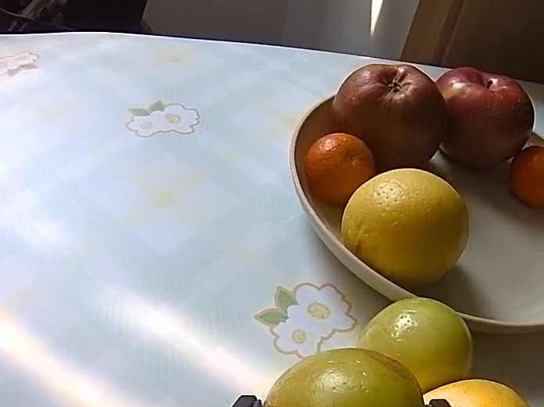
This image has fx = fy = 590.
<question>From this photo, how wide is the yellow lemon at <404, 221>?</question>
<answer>5.5cm.</answer>
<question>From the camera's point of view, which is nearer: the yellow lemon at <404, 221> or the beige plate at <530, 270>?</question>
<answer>The yellow lemon.</answer>
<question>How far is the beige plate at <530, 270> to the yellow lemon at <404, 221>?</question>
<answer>10.9cm.</answer>
